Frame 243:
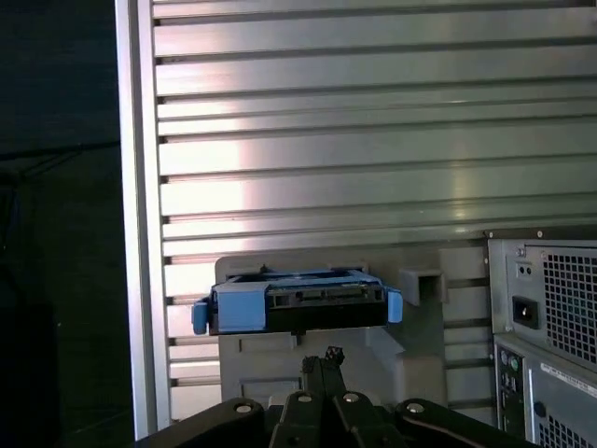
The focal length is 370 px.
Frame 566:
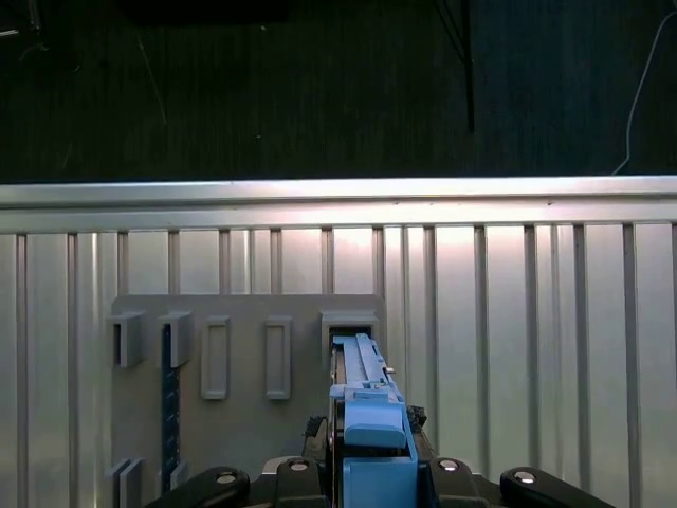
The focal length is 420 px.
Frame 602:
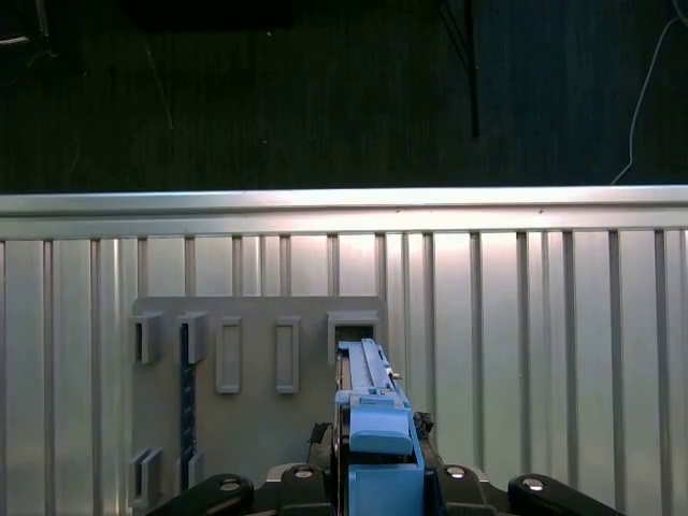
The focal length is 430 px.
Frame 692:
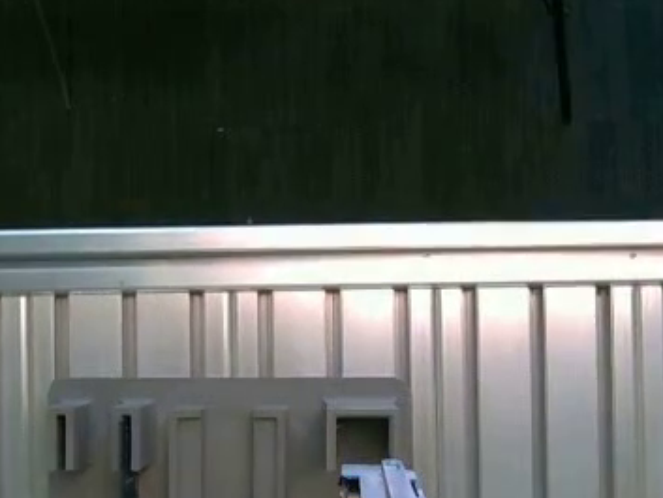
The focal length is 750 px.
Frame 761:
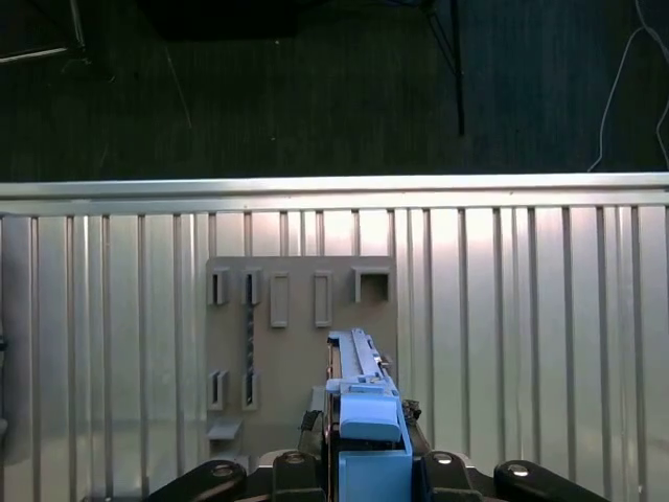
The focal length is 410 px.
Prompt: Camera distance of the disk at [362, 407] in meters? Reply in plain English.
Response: Estimated at 0.124 metres.

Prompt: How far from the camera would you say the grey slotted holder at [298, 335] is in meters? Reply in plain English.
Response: Somewhere near 0.446 metres.

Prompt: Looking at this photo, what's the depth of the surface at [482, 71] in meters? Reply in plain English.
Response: The camera is 1.280 metres from the surface at [482, 71].

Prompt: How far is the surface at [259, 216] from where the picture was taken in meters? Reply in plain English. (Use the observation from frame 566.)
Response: Depth: 0.325 metres.

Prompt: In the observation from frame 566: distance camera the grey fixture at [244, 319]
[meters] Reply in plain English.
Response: Maybe 0.314 metres.

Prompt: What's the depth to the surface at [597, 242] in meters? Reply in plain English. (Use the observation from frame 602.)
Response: The surface at [597, 242] sits about 0.356 metres away.

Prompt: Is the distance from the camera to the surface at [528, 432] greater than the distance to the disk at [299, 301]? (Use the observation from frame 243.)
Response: Yep

